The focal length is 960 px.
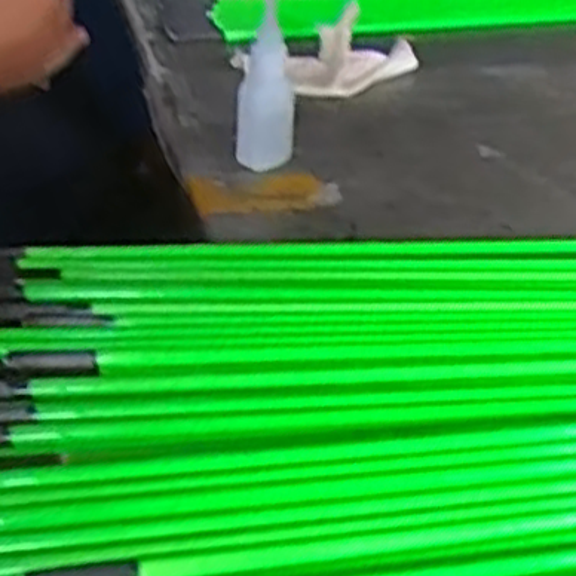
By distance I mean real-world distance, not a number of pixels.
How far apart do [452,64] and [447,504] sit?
454 mm

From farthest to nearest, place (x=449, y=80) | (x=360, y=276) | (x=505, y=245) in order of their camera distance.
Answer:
(x=449, y=80) → (x=505, y=245) → (x=360, y=276)

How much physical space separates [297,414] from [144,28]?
1.501ft

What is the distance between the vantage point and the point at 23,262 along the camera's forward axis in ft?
1.62

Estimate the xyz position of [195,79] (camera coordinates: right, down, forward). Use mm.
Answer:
(-65, -146, 697)

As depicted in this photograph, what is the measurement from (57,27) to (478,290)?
310mm

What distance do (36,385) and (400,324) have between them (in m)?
0.17

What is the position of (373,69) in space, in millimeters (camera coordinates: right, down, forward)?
(62, -156, 704)

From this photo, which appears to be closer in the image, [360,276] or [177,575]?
[177,575]

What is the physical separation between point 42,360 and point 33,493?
3.36 inches

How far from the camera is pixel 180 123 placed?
639 millimetres

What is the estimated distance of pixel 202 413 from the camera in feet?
1.31

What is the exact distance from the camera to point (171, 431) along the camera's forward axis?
390 mm

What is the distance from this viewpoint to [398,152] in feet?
2.08

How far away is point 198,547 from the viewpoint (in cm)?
34.0

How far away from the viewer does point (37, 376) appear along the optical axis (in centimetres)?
41.3

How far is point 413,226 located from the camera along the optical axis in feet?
1.83

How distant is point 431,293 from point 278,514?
0.553 feet

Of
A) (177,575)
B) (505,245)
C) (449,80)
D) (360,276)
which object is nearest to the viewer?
(177,575)

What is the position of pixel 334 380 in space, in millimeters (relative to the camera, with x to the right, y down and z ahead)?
(21, 41, 425)

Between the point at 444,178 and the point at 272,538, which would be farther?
the point at 444,178

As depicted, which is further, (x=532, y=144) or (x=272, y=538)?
(x=532, y=144)

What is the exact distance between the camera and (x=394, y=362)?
0.44 m
